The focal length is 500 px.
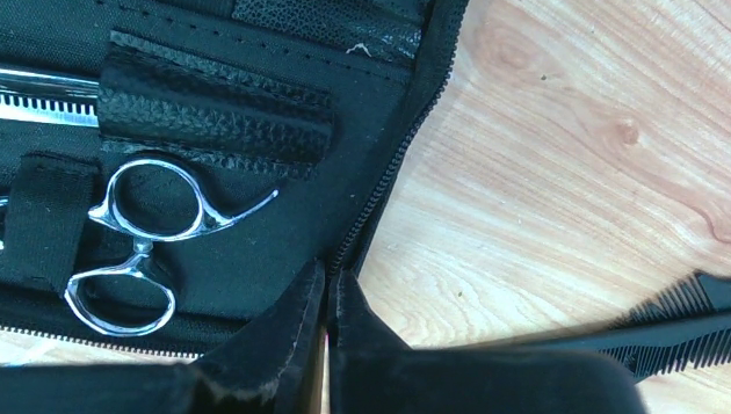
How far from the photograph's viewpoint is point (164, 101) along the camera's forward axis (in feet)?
0.38

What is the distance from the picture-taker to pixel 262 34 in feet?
0.39

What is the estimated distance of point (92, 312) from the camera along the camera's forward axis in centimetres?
14.1

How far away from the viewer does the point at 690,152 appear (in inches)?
6.18

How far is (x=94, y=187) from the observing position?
12.7 centimetres

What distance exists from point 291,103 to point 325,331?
0.06m

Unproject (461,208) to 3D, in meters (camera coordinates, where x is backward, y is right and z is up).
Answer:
(-0.154, 0.029, 0.000)

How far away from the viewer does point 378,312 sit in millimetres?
168

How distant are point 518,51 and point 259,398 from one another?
116mm

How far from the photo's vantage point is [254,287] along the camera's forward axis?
15.0cm

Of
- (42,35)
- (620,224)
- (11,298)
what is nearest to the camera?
(42,35)

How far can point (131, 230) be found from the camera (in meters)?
0.13

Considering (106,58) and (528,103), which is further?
(528,103)

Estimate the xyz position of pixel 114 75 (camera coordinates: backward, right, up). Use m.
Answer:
(-0.113, -0.058, 0.030)

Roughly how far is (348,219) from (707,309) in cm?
14.4

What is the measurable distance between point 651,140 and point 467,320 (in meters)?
0.08

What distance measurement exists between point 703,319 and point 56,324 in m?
0.22

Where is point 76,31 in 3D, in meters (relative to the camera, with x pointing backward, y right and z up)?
(-0.112, -0.067, 0.040)

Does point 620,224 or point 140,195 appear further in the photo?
point 620,224

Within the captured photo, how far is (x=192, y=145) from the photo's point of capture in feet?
0.41

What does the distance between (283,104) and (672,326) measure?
0.16 metres

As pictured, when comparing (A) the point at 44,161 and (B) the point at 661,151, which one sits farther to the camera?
(B) the point at 661,151

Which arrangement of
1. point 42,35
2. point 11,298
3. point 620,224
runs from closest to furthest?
1. point 42,35
2. point 11,298
3. point 620,224
